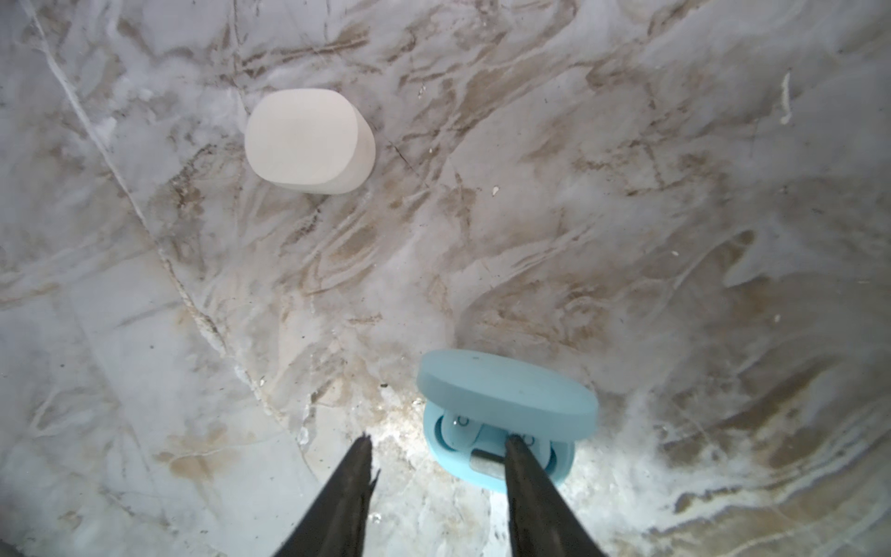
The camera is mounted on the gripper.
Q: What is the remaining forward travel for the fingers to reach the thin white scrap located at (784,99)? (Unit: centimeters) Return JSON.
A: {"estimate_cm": 7.1}
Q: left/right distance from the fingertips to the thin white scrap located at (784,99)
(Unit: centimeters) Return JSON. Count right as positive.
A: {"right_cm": 12.9}
